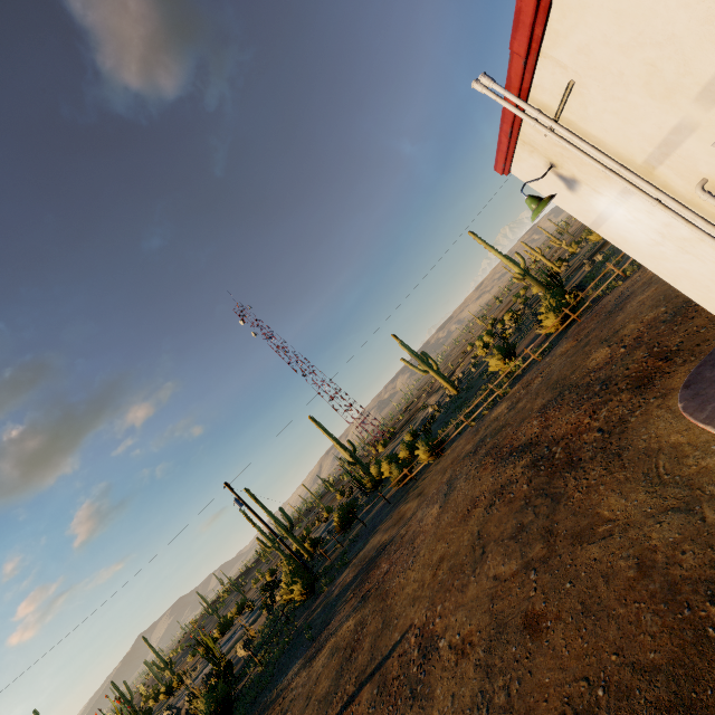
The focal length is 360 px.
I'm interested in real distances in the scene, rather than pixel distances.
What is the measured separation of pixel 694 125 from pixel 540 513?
6805 mm

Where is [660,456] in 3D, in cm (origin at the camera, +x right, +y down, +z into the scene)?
(488, 159, 575)

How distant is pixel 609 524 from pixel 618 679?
225 centimetres

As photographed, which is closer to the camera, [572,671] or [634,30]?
[634,30]

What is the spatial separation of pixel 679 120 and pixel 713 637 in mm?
4685

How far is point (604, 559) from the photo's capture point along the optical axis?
5117 millimetres

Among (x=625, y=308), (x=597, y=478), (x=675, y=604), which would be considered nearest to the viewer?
(x=675, y=604)

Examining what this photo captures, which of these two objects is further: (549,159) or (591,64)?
(549,159)

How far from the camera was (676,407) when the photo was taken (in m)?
6.29

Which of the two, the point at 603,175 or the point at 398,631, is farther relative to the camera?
the point at 398,631

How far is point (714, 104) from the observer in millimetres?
2602

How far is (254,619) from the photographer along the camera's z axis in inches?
1411

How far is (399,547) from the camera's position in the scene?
13844mm

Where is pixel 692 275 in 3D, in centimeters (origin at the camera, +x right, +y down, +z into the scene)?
(460, -113, 491)

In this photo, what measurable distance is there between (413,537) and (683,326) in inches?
409

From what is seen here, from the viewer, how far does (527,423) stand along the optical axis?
1173cm

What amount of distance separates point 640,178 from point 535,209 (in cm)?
131

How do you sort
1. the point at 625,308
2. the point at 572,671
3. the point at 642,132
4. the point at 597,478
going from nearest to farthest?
1. the point at 642,132
2. the point at 572,671
3. the point at 597,478
4. the point at 625,308

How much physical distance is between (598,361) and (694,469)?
6351mm

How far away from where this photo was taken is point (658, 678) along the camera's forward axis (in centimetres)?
351

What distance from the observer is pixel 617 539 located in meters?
5.19

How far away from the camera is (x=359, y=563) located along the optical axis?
17484 mm

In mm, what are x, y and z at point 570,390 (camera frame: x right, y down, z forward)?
(6432, 996, 10805)
